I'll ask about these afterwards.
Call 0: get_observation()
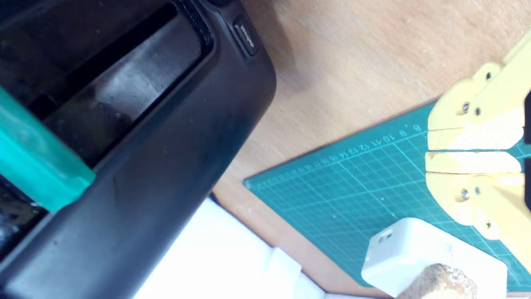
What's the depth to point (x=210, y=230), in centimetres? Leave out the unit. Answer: 60.2
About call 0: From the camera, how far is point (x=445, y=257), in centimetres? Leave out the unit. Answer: 35.0
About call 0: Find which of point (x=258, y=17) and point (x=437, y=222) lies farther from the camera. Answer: point (x=437, y=222)
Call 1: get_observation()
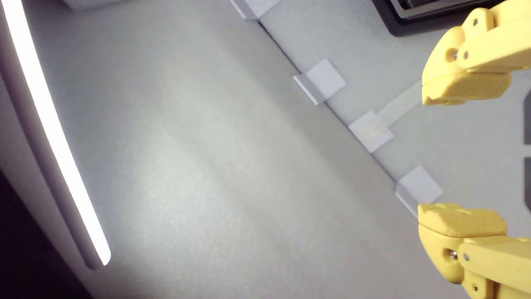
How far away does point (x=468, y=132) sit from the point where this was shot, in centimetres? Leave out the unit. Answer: 62.4
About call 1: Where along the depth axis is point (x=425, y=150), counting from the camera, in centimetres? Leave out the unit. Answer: 62.1
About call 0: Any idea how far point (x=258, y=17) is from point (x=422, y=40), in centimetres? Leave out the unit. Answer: 13.6
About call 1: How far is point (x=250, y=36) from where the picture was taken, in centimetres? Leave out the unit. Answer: 62.1
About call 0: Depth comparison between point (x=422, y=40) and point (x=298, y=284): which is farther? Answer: point (x=298, y=284)
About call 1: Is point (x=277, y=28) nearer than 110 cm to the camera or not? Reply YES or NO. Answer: YES.
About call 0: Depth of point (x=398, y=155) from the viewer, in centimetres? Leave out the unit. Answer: 31.7
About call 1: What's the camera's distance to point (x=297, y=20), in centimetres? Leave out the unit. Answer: 64.0
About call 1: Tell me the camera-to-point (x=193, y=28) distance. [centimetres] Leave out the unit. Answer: 56.0
